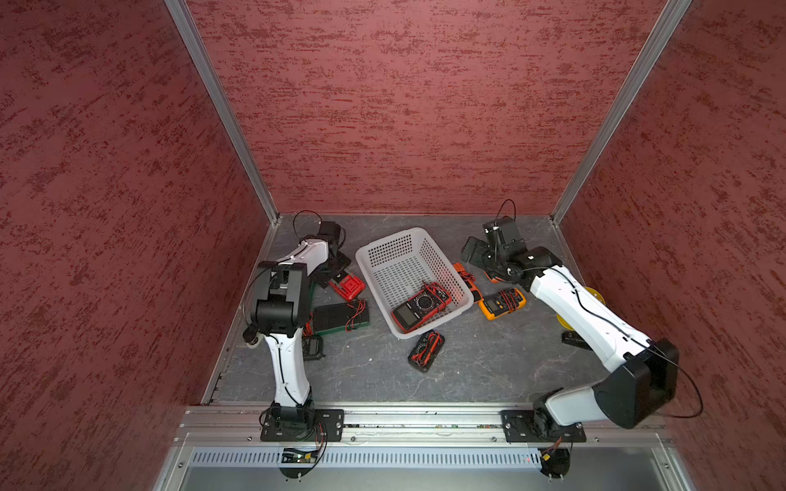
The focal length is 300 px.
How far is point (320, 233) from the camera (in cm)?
85.5
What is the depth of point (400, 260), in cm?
108.3
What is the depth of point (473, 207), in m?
1.247
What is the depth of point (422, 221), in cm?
122.0
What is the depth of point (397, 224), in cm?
120.5
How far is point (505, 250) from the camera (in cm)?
60.7
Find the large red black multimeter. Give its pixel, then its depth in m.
(433, 298), 0.937 m
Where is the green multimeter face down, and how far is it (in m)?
(355, 313), 0.910 m
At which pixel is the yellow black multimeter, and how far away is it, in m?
(493, 306), 0.939 m
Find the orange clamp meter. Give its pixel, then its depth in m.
(469, 278), 0.983 m
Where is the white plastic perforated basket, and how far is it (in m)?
(417, 263), 1.072 m
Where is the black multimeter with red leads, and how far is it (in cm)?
(425, 352), 83.3 cm
